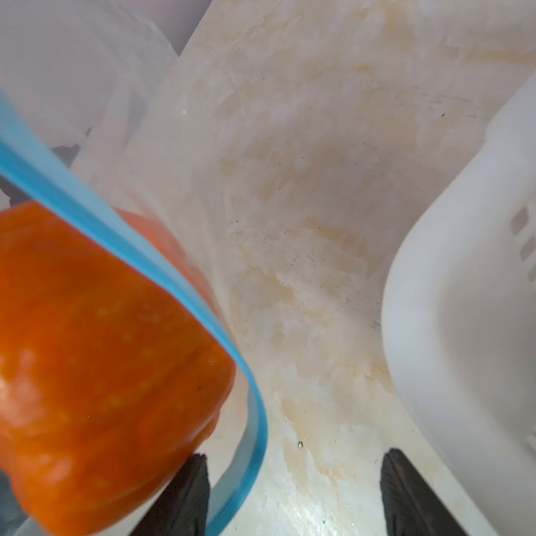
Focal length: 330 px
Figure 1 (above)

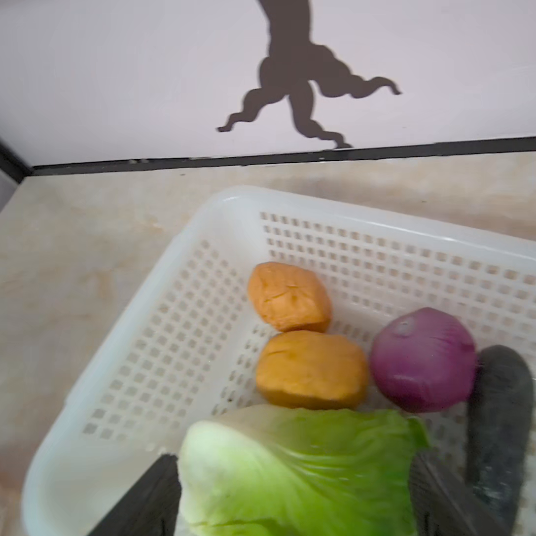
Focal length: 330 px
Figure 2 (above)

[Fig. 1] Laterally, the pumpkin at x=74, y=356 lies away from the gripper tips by 4.6 cm left.
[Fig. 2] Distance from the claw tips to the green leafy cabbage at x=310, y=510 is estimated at 9.2 cm.
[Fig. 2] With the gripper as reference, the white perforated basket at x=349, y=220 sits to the right.
